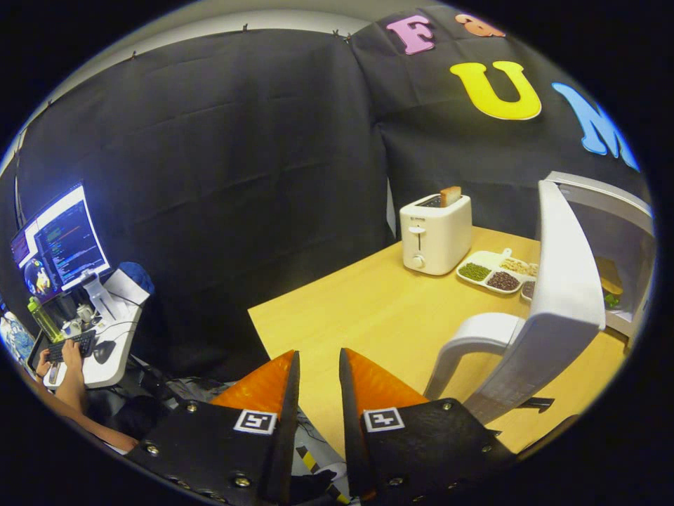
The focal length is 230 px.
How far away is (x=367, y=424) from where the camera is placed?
0.059 m

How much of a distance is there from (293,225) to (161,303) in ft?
2.080

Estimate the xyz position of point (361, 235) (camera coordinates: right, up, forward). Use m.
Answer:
(0.109, 0.086, 0.993)

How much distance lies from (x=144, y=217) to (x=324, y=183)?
0.690m

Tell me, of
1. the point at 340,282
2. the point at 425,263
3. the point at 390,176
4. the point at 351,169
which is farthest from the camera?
the point at 390,176

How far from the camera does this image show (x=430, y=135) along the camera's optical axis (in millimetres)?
743

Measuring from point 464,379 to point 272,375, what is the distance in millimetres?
269

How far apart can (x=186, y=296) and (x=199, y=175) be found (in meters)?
0.512

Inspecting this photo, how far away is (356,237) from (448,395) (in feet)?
2.701

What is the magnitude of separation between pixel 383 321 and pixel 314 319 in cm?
14.0

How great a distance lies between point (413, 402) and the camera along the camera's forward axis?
0.250 feet

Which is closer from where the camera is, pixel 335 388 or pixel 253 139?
pixel 335 388

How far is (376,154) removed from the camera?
913 millimetres

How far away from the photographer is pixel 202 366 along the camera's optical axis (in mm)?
800

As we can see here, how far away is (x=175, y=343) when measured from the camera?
2.408ft

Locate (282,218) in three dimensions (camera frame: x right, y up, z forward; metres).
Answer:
(-0.197, 0.147, 0.816)

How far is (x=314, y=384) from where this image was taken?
282mm

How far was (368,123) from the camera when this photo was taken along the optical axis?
0.842 meters

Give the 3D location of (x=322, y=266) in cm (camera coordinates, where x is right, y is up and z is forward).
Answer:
(-5.9, -6.1, 94.4)

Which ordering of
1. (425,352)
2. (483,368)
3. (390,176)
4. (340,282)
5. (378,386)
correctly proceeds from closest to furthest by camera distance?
(378,386), (483,368), (425,352), (340,282), (390,176)

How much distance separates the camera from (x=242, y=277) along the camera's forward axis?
2.638 ft

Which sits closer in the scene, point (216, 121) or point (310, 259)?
point (216, 121)

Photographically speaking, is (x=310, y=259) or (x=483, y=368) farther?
(x=310, y=259)
